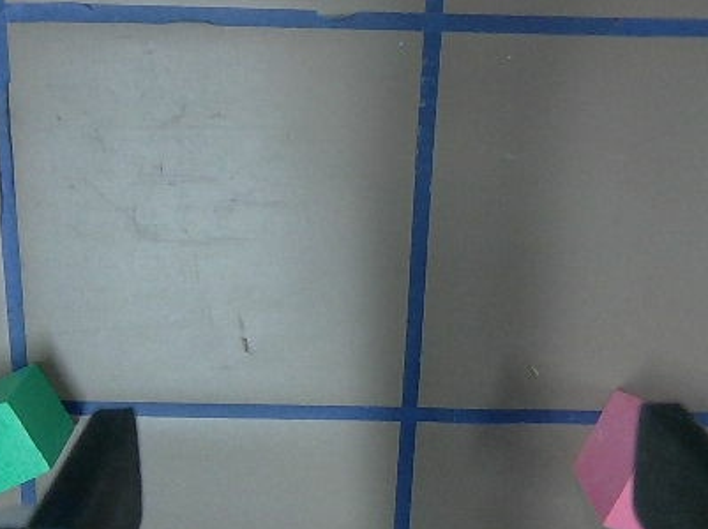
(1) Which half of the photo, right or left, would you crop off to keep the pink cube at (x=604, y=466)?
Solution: left
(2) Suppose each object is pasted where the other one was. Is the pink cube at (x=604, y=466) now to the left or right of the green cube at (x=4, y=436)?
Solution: left
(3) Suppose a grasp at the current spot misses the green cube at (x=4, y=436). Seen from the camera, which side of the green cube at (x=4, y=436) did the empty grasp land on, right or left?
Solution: right
